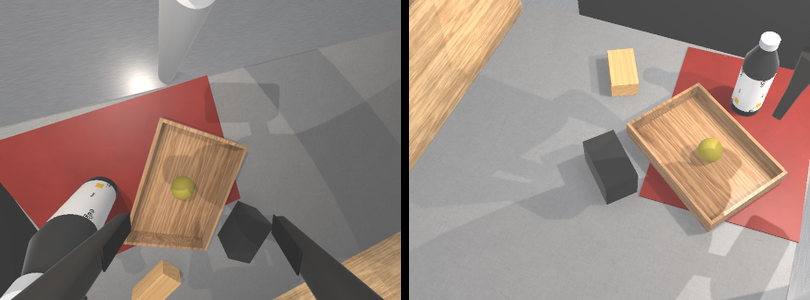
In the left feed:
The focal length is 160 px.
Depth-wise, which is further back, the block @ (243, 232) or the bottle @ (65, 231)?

The block

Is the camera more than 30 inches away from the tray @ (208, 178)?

No

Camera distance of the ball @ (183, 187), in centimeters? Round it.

27 centimeters

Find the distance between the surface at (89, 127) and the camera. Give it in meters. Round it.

0.25 meters

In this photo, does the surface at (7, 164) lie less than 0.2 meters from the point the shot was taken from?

No

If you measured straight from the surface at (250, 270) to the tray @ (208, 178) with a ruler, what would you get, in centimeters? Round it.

32 centimeters

